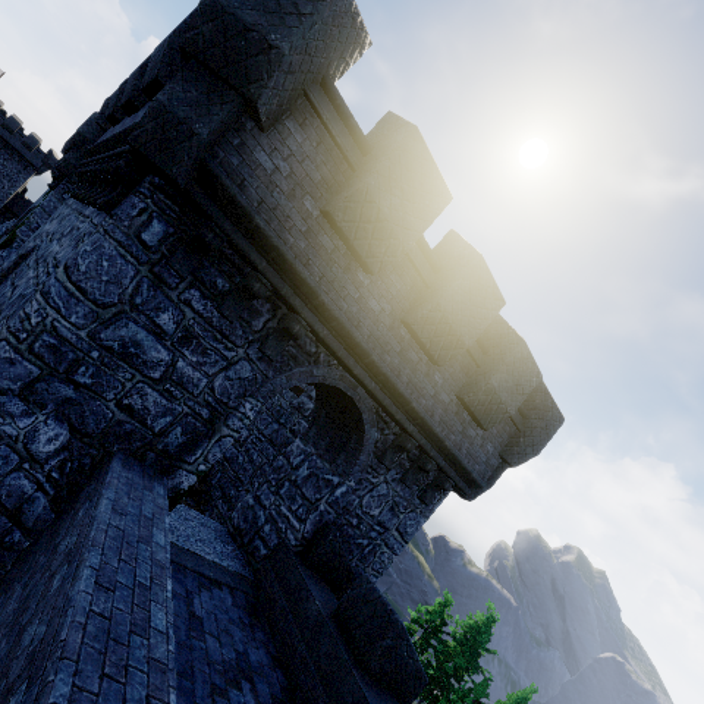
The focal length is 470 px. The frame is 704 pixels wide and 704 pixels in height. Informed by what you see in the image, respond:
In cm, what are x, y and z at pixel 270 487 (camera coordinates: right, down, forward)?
(-194, 326, 1091)

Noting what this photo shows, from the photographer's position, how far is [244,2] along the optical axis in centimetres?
598

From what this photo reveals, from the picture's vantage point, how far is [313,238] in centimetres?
733

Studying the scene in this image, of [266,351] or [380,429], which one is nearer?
[266,351]

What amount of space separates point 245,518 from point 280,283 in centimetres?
618

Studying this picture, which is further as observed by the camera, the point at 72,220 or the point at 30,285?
the point at 72,220

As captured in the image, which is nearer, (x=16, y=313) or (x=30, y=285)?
(x=16, y=313)

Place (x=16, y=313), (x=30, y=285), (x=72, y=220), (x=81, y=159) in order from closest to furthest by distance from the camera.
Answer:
(x=16, y=313), (x=30, y=285), (x=72, y=220), (x=81, y=159)

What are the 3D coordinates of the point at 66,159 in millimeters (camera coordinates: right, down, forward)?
(-13127, -8790, 21794)

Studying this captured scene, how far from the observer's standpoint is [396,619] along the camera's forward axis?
671 cm

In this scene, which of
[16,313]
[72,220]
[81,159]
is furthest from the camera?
[81,159]

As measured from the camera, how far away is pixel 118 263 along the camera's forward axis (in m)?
6.39

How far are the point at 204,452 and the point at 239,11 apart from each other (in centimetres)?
614

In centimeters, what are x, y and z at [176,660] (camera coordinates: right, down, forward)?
(-216, 381, 544)

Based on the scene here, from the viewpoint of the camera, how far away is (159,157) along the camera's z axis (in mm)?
6043

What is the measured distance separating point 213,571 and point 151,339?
14.7ft

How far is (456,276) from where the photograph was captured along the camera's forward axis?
28.3 ft

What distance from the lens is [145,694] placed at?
10.4ft

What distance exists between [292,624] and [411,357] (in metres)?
5.27

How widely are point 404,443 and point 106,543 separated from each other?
6.64m

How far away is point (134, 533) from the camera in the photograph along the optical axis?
5105mm

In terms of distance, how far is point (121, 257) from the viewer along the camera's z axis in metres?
6.40

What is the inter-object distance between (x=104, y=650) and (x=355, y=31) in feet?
25.0
